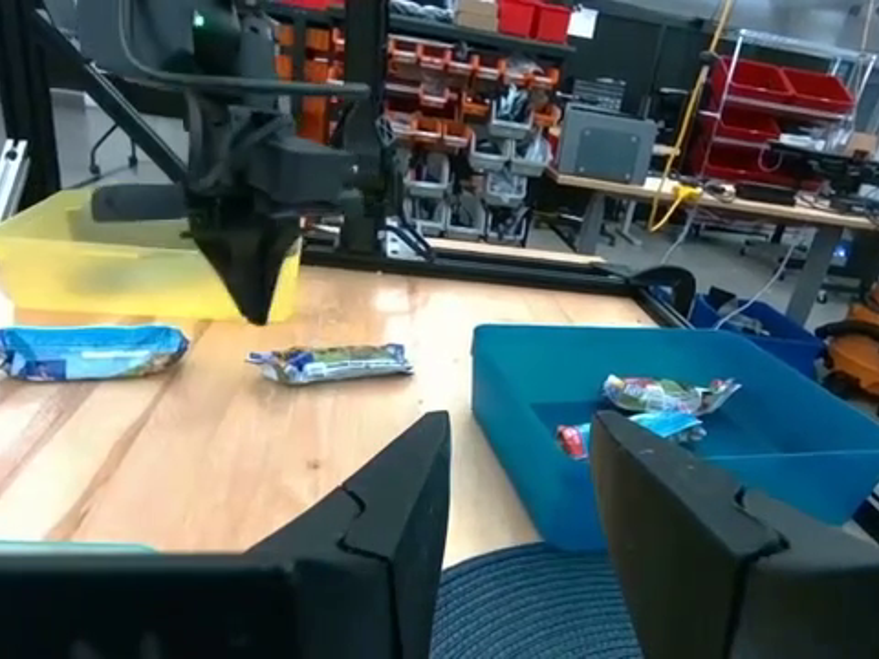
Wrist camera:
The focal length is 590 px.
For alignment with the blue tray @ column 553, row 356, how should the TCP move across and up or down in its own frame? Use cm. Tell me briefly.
Shift 6.1 cm right and 13.8 cm down.
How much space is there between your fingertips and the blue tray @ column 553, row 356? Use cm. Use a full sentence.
The distance separating the blue tray @ column 553, row 356 from the fingertips is 39.3 cm.
